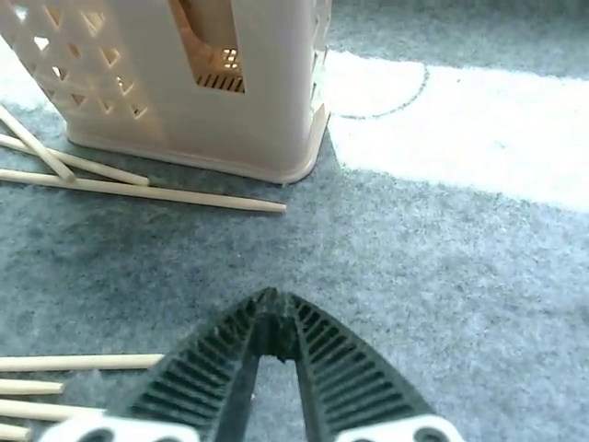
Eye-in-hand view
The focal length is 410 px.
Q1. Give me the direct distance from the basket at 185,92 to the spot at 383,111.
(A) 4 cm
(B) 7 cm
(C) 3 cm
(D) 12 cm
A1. D

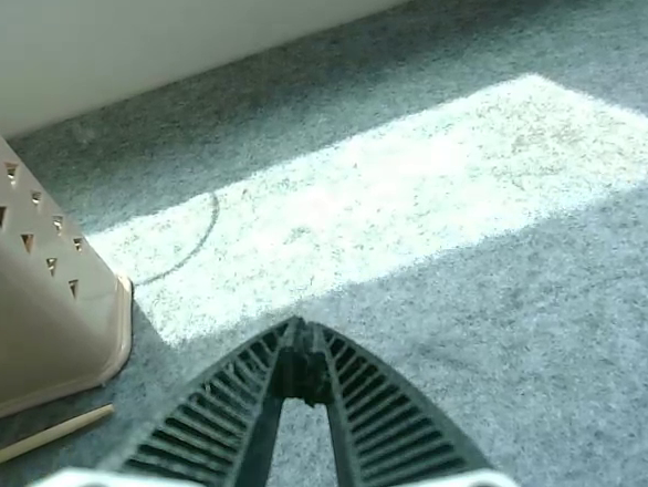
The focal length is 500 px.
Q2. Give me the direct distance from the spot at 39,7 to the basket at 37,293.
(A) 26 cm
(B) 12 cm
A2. A

